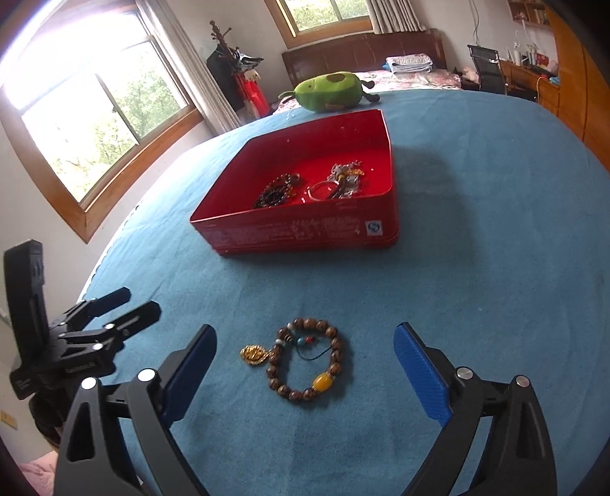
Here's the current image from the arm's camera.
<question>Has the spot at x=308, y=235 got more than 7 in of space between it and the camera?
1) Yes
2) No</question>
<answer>1</answer>
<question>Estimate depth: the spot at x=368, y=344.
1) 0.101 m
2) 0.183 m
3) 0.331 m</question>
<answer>2</answer>
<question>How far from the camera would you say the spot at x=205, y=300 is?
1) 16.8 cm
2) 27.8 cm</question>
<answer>2</answer>
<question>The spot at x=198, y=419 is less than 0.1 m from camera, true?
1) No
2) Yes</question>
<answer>1</answer>
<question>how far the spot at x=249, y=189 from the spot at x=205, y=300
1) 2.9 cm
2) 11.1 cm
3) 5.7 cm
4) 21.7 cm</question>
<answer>4</answer>
